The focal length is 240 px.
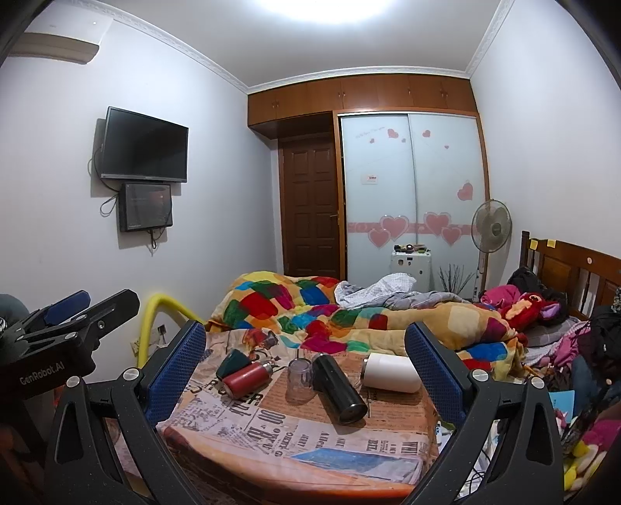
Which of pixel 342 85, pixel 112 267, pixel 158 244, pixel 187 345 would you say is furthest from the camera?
pixel 342 85

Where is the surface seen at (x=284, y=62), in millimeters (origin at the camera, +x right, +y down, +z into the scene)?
(-187, -1970, 1844)

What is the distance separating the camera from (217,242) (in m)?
2.12

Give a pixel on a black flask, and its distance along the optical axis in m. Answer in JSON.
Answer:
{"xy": [338, 389], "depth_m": 0.442}

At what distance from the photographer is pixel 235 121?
2.26 m

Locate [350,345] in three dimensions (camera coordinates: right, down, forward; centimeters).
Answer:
(17.9, 33.4, 85.3)

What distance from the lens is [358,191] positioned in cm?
230.2

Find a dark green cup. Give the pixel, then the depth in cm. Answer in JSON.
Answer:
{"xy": [233, 362], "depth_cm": 55.4}

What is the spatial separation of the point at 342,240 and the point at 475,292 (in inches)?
56.53

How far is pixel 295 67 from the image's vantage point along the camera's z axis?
6.389 feet

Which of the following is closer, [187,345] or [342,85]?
[187,345]

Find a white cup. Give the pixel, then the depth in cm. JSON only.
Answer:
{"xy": [392, 372], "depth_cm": 45.6}

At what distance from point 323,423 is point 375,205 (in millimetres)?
2157

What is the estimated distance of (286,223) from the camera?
3.26 metres

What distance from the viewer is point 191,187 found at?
1.75 m

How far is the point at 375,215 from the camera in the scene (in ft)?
7.50

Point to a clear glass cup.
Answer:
(298,379)

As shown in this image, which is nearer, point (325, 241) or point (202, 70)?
point (202, 70)

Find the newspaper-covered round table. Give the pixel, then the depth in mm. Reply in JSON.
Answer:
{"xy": [272, 439], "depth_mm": 371}

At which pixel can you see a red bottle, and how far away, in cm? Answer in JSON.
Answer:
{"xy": [247, 379], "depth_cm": 51.0}

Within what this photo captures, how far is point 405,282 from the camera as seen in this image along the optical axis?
4.109 ft

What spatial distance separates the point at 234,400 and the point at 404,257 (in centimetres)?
181.2

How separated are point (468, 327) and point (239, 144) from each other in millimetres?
2596
